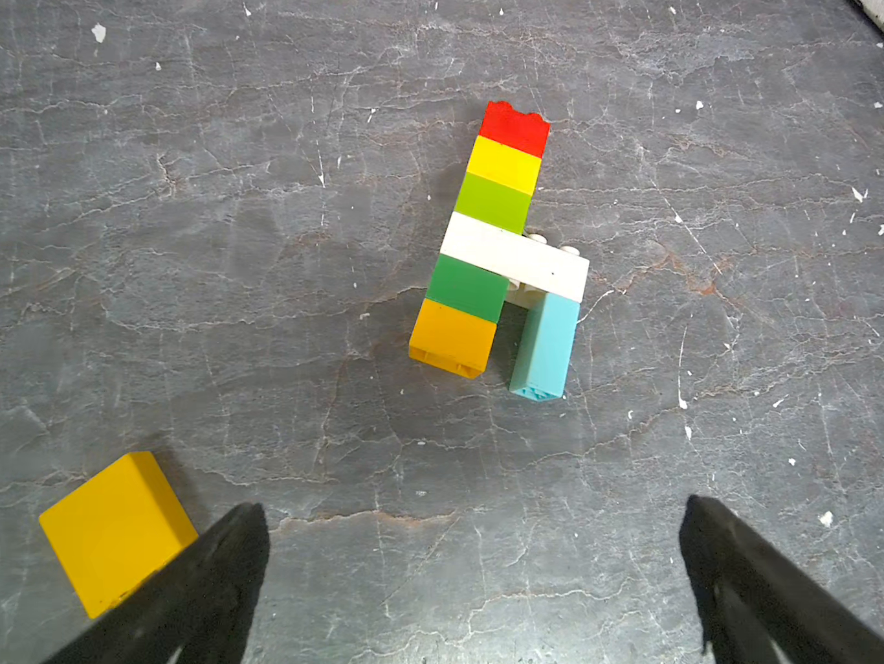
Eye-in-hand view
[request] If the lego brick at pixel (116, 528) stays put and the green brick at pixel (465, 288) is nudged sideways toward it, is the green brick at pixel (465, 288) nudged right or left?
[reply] left
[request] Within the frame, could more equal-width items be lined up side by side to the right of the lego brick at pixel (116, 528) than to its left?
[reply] yes
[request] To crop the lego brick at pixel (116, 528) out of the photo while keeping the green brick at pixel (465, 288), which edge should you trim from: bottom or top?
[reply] bottom
